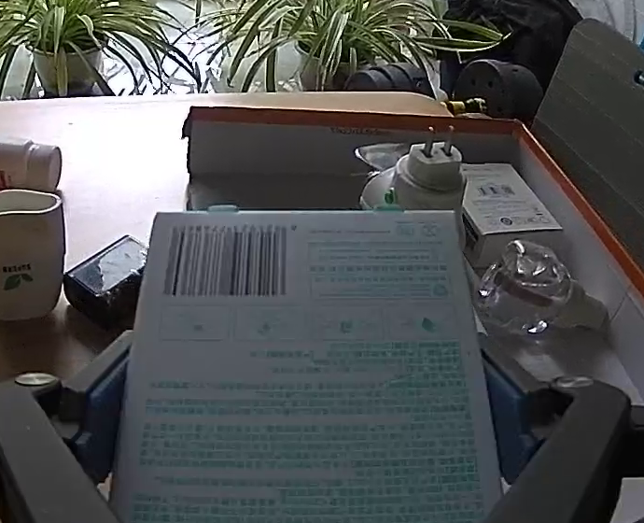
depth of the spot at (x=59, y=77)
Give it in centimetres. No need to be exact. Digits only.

117

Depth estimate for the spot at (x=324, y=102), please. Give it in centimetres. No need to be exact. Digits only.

56

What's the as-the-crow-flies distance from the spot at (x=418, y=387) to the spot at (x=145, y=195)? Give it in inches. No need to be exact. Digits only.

13

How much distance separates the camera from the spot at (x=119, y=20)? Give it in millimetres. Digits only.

1184

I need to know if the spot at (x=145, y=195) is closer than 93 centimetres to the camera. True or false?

True

